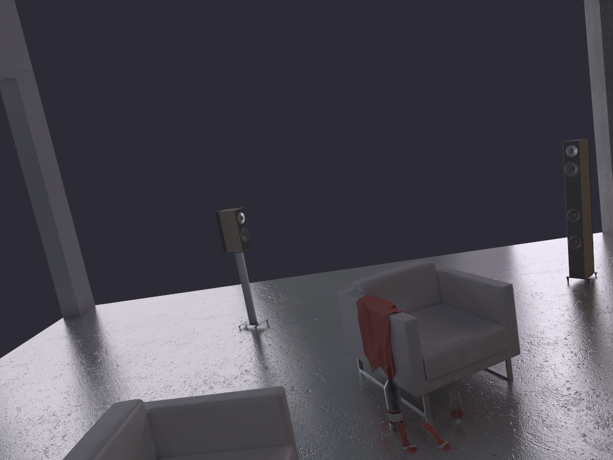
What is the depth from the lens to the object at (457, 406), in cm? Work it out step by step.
Edges: (455, 389), (457, 427)
Physical span across the view ~ 25.1 cm
Apparent span = sqrt((457 - 455)**2 + (427 - 389)**2) = 38 px
Focal length ~ 530 px
Depth = focal length * physical span / apparent span = 530 * 25.1 / 38 = 350.1 cm
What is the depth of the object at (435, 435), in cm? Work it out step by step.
Edges: (422, 423), (449, 450)
Physical span across the view ~ 24.1 cm
Apparent span = sqrt((449 - 422)**2 + (450 - 423)**2) = 38 px
Depth = focal length * physical span / apparent span = 530 * 24.1 / 38 = 336.1 cm
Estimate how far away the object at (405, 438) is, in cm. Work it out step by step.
Edges: (397, 423), (413, 453)
Physical span across the view ~ 21.9 cm
Apparent span = sqrt((413 - 397)**2 + (453 - 423)**2) = 34 px
Depth = focal length * physical span / apparent span = 530 * 21.9 / 34 = 341.4 cm
